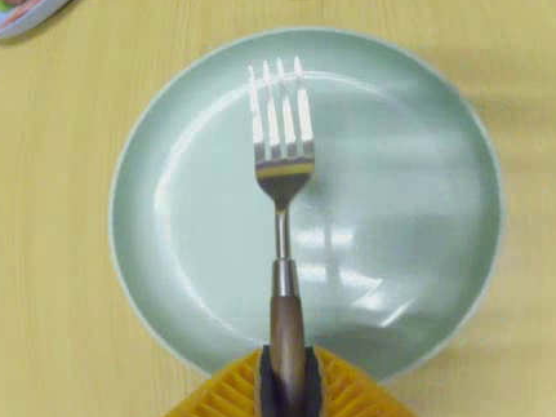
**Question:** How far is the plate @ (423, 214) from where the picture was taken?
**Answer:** Approximately 8.1 inches

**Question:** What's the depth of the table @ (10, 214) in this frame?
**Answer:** Approximately 10.8 inches

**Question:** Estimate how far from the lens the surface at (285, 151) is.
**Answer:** Approximately 7.2 inches

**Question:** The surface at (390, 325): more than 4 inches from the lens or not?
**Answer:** Yes

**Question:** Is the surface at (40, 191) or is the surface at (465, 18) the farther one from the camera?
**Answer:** The surface at (40, 191)

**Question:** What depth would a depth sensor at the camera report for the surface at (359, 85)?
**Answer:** Approximately 8.5 inches

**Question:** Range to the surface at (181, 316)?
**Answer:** Approximately 8.6 inches

